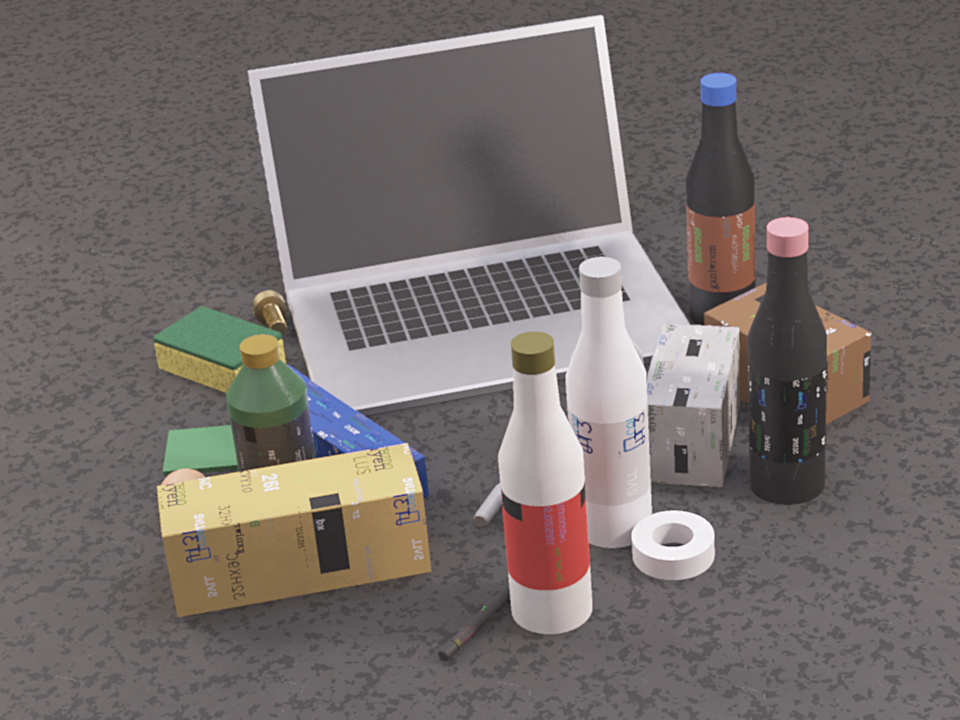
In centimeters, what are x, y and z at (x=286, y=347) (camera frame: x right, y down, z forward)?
(-17.7, -1.1, 187.9)

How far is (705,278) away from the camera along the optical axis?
1823 mm

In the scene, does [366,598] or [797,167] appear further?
[797,167]

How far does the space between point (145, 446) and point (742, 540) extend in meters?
0.52

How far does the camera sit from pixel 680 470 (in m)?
1.64

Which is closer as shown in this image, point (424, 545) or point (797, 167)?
point (424, 545)

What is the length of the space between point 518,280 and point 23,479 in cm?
49.8

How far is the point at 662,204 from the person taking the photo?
6.770 ft

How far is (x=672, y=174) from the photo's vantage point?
6.953 ft

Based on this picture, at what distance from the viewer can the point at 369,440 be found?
166.4cm

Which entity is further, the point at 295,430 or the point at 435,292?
the point at 435,292

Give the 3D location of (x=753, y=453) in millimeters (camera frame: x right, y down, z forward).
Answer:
(215, 73, 1608)

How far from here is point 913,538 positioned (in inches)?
61.49

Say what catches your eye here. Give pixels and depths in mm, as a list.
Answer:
- bottle (787, 376): 1549 mm
- bolt (270, 310): 1894 mm

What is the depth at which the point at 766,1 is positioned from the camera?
2.50m

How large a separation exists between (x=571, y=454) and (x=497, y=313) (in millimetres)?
461

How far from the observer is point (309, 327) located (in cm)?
188.3

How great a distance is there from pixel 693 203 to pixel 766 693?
1.712ft
